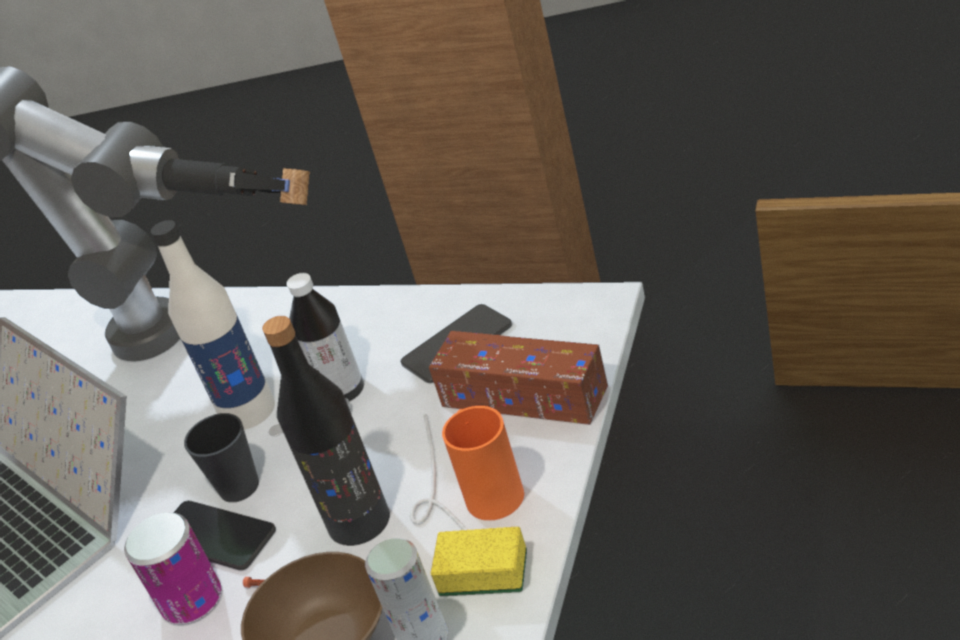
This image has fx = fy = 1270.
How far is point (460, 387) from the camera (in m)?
1.57
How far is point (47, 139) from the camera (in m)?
1.63
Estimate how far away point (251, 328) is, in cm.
183.6
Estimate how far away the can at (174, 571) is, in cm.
141.7
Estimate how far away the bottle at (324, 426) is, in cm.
134.4
